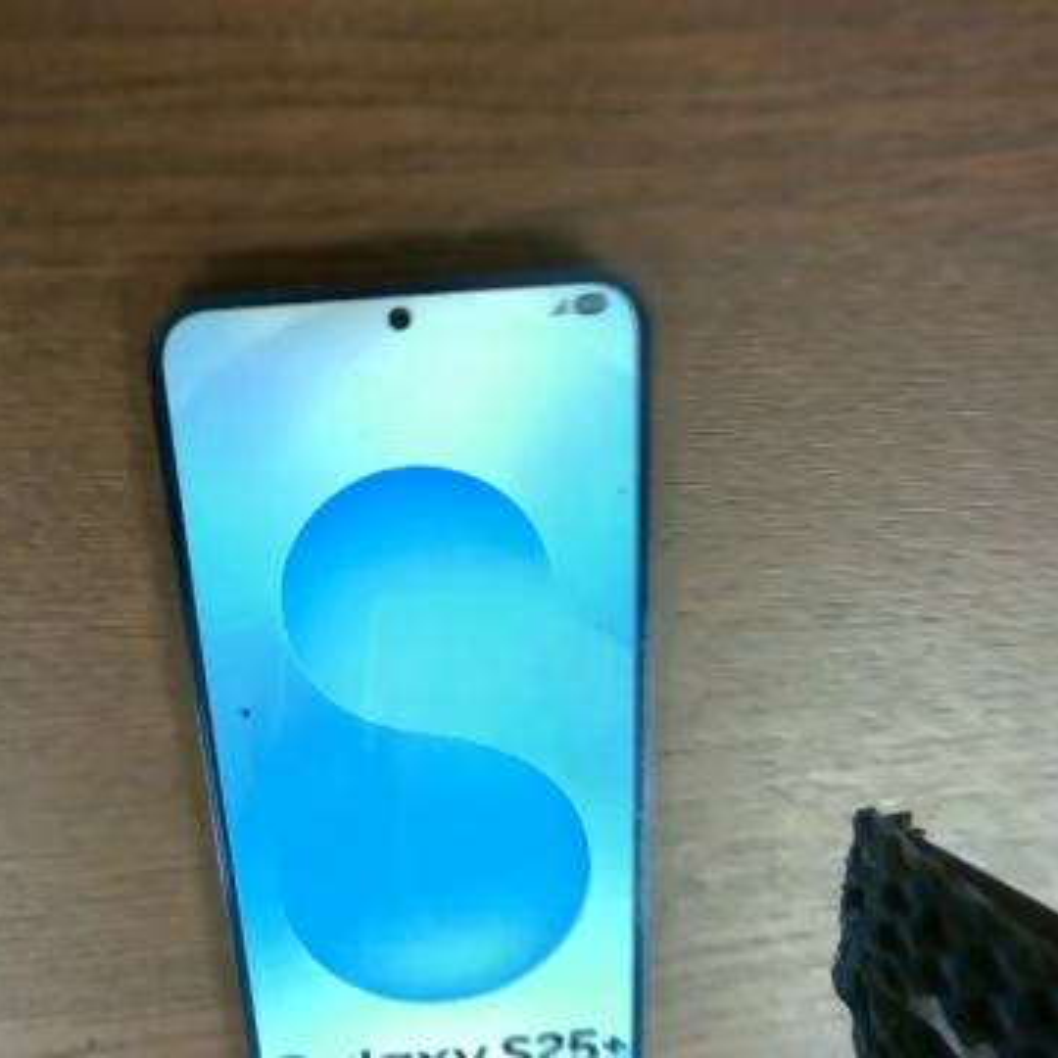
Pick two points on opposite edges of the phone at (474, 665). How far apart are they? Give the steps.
Real size ≈ 7.5 cm
Edges: (195, 665), (642, 665)
Size in the image = 642 - 195 = 447 px
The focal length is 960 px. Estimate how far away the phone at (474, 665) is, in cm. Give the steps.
Depth = focal length * real size / size in the image = 960 * 7.5 / 447 = 16.1 cm
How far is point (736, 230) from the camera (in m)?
0.152
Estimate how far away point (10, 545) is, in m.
0.158
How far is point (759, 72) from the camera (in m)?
0.145
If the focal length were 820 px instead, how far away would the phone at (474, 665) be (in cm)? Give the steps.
Depth = focal length * real size / size in the image = 820 * 7.5 / 447 = 13.8 cm
